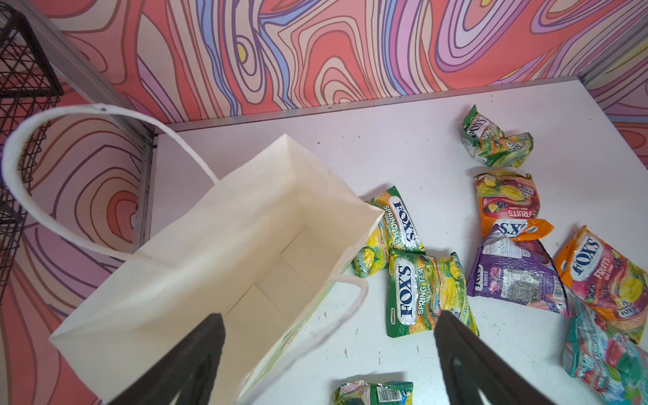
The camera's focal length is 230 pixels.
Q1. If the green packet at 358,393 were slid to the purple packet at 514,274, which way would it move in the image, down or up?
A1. up

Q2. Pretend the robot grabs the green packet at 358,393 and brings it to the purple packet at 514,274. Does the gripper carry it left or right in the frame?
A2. right

